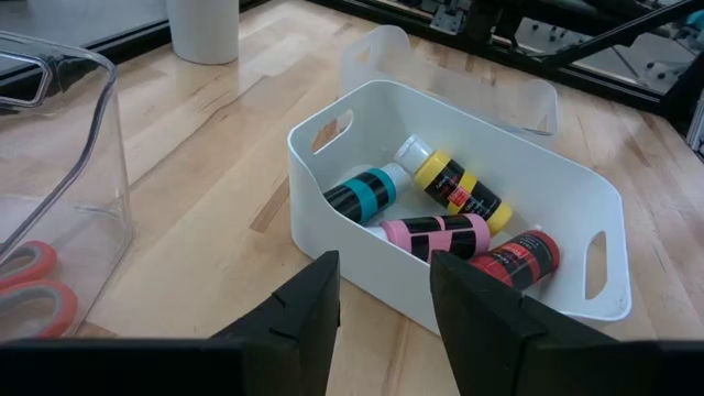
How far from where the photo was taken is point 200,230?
0.243 meters

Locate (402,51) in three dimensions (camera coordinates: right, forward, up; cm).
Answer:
(5.5, 41.3, 17.5)

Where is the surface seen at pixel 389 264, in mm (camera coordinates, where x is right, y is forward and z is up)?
(19, 198, -35)

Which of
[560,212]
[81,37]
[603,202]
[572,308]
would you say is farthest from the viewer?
[81,37]

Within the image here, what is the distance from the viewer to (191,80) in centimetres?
37.8

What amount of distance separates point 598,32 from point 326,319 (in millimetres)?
1124

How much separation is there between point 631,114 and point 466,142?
0.490 m

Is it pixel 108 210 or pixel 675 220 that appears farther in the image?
pixel 675 220

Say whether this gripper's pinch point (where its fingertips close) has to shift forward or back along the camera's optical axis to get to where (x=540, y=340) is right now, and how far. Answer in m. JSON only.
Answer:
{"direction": "back", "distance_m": 0.052}

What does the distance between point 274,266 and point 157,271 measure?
69mm

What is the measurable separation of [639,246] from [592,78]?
416 millimetres

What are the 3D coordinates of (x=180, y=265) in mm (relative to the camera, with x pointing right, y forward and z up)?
(-108, 220, -40)

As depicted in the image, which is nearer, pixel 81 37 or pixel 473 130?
pixel 473 130

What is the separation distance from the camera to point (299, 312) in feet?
0.219

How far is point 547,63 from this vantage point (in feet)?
2.028

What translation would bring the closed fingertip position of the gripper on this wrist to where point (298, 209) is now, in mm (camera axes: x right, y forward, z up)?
(-45, 111, 14)

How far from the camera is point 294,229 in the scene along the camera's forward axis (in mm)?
239

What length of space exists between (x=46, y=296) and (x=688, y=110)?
2.739 feet

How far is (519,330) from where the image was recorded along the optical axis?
0.062 m

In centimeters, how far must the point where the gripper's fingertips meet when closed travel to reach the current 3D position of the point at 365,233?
8.4

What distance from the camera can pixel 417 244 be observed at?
227mm

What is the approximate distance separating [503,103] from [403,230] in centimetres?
34.0

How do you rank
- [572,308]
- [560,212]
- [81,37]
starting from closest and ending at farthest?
[572,308] → [560,212] → [81,37]

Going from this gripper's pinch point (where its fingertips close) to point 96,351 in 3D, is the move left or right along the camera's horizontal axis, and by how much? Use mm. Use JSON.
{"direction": "left", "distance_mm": 36}

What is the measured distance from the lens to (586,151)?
451 millimetres

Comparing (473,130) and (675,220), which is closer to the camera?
(473,130)

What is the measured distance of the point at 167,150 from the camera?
29.3cm
